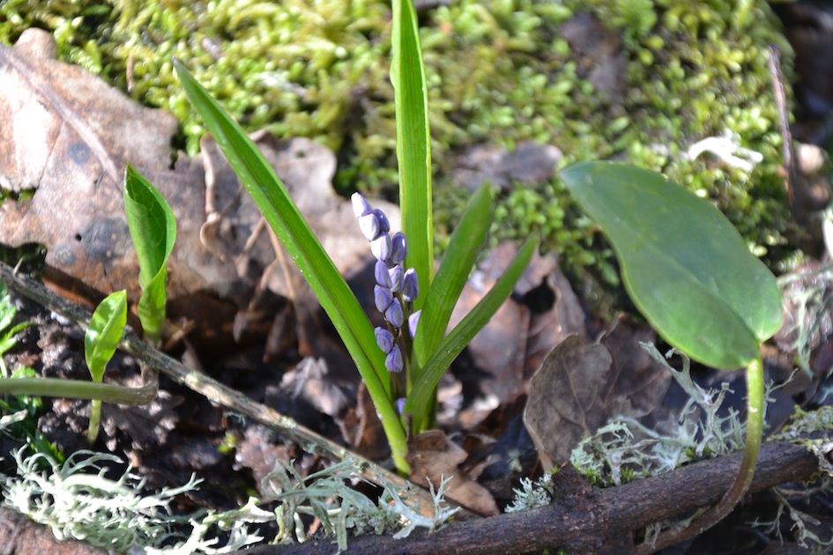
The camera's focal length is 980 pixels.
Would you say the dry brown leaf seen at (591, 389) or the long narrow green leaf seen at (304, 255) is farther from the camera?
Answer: Farther: the dry brown leaf
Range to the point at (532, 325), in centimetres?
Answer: 25.7 centimetres, roughly.
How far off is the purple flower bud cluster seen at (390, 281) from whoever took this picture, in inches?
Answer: Looks like 7.7 inches.
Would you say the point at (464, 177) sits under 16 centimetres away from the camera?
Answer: No.
